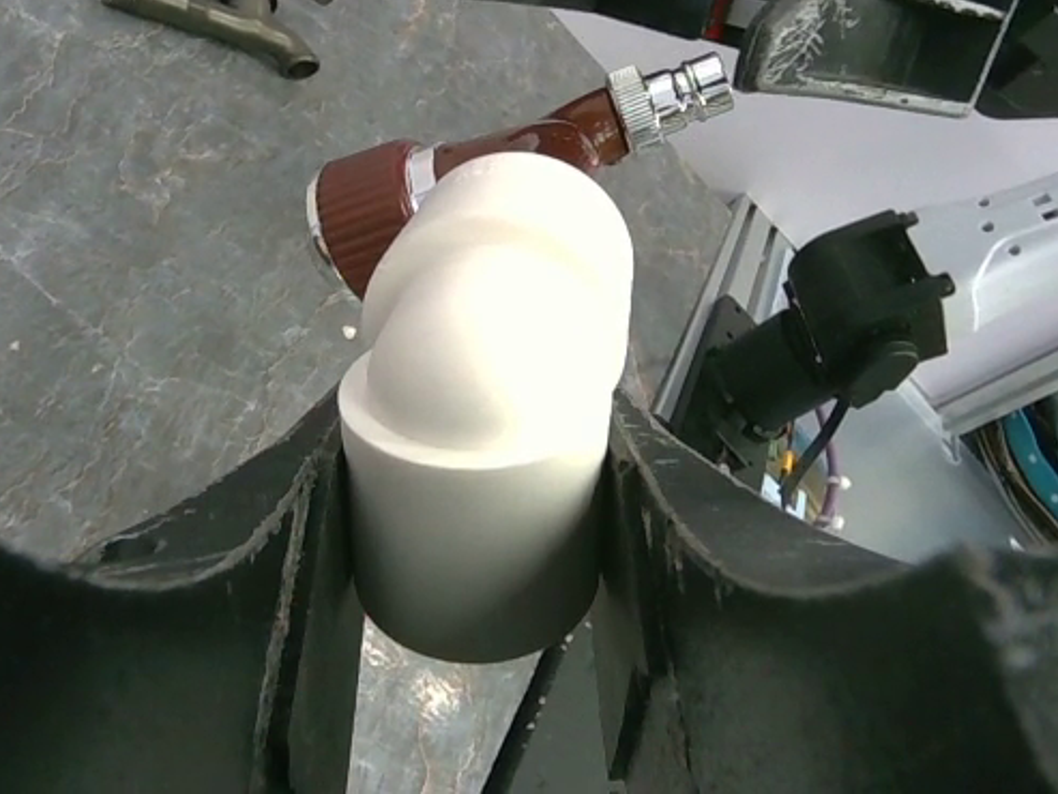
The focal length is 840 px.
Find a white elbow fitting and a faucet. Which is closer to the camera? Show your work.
White elbow fitting: pixel (475, 398), depth ≈ 9.3 cm
Faucet: pixel (232, 16), depth ≈ 41.0 cm
Depths: 9.3 < 41.0
Closer: white elbow fitting
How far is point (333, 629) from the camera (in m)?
0.096
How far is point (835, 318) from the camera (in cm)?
45.9
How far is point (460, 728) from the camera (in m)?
0.296
